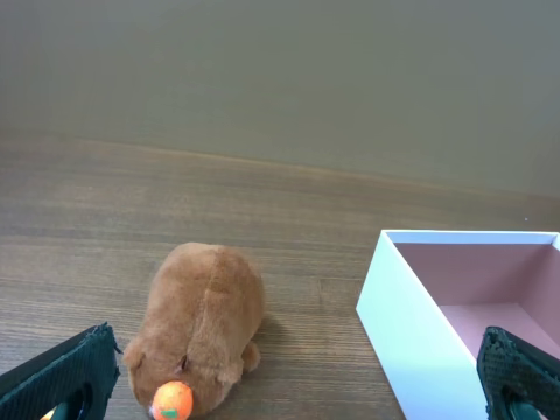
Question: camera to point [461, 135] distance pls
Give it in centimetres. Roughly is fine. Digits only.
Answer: 61

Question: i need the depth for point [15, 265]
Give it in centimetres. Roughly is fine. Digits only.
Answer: 35

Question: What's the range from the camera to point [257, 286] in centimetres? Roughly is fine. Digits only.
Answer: 27

